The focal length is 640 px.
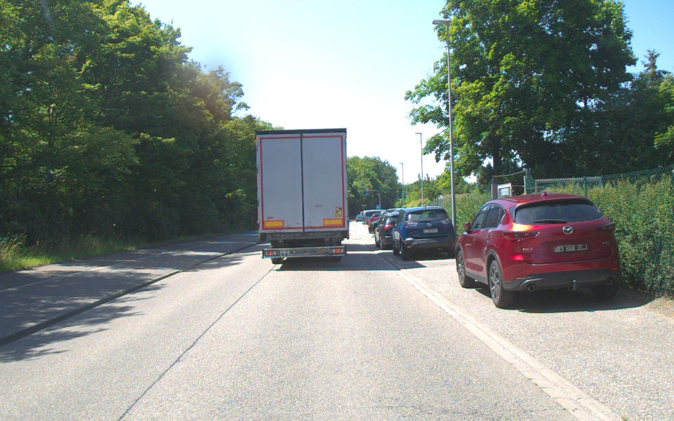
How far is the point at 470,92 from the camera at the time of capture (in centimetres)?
3173

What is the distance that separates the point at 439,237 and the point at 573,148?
64.5 feet

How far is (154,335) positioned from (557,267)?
5.71m

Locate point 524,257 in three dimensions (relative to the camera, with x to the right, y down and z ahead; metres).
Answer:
(2.73, 0.65, 9.29)

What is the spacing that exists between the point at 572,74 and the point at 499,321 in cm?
2549

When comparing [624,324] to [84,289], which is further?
[84,289]

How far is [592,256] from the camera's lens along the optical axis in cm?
919

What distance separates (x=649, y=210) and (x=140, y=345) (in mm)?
7492

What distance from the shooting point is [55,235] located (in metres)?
24.9

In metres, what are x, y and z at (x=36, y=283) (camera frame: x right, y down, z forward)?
(-7.30, 1.70, 15.41)

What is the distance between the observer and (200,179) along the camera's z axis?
4297 centimetres

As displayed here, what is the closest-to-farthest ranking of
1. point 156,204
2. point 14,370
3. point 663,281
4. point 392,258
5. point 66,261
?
point 14,370 < point 663,281 < point 392,258 < point 66,261 < point 156,204

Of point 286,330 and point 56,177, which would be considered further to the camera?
point 56,177

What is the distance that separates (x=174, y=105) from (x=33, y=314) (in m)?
23.1

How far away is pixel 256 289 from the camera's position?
523 inches

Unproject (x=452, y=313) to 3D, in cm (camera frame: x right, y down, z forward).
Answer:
(176, 149, 965)

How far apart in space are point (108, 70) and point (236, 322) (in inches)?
1087

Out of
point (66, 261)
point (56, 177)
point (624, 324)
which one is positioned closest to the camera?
point (624, 324)

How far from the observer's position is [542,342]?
7273mm

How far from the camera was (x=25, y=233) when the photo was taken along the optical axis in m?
23.8

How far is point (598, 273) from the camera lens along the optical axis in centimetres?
918

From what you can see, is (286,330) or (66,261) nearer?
(286,330)

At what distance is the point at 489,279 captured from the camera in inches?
415
